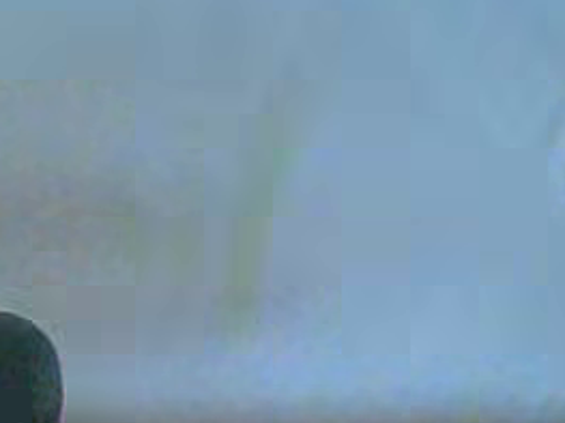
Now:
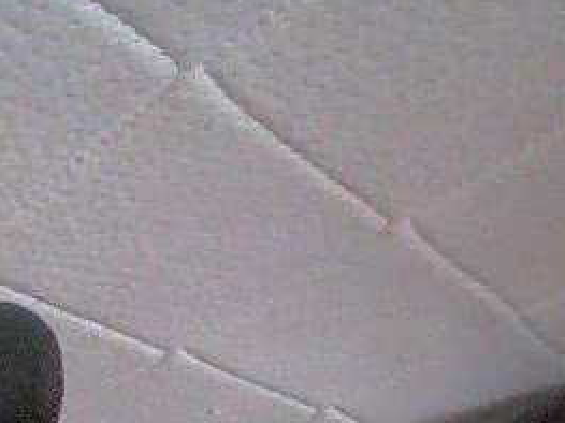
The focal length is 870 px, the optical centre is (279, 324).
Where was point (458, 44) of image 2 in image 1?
out of view
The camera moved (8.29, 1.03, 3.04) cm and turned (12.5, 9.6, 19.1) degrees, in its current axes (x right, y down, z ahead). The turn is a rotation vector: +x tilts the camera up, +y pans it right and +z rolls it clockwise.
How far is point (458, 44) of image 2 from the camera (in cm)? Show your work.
Same point in image 1: out of view, so can't triangulate
Depth by eye ≈ 21.4 cm
